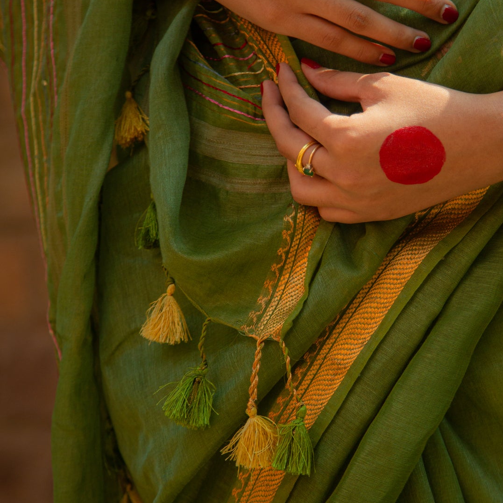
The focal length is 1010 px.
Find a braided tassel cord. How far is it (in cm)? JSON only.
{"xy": [294, 433], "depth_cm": 57.6}
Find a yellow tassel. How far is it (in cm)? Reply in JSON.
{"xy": [254, 429], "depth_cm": 58.1}
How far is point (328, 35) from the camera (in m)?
0.597
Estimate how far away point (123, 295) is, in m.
0.660
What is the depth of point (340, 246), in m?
0.605
